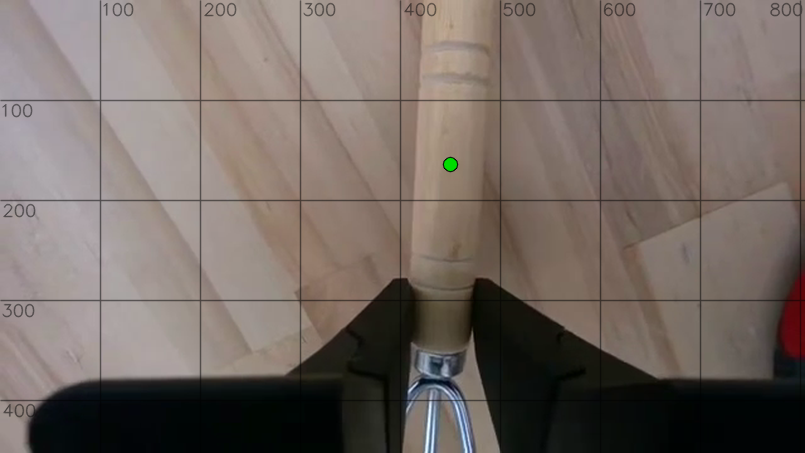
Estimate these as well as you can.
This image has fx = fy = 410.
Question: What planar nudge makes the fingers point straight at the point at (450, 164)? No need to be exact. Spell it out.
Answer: right zero centimetres, up four centimetres

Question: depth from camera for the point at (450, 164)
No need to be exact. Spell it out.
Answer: nine centimetres

